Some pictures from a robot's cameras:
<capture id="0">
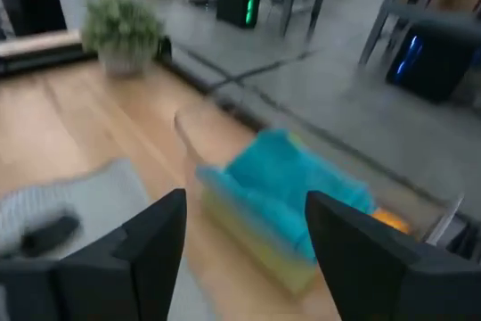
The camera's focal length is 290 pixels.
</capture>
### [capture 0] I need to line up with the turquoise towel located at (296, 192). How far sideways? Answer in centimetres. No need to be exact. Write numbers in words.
Right: seven centimetres.

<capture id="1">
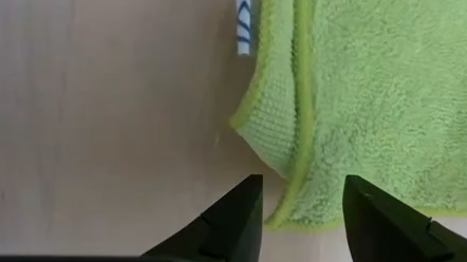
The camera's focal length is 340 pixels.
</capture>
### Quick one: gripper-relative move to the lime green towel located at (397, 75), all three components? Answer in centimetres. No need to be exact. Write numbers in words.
Right: four centimetres, up: three centimetres, forward: four centimetres.

